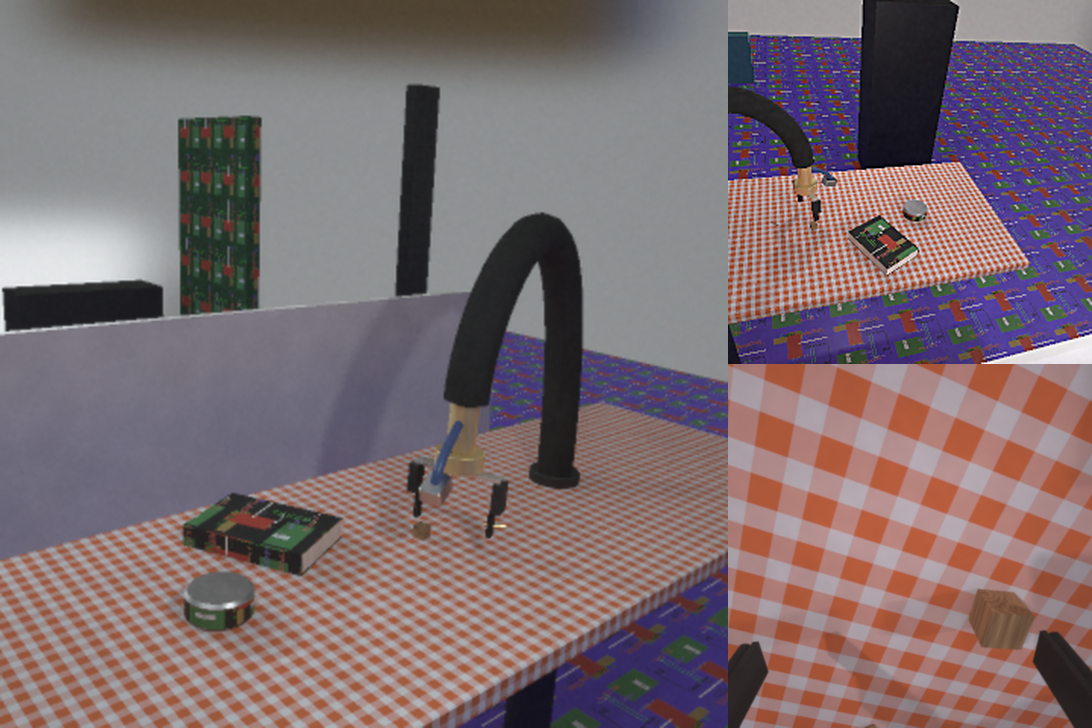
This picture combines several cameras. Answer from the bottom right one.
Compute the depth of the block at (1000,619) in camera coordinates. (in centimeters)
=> 11.5
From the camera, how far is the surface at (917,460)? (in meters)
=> 0.104
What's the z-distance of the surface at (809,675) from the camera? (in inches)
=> 5.6
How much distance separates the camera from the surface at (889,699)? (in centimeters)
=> 15.7
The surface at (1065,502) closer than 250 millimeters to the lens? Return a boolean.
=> True
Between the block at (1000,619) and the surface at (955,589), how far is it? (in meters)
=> 0.025
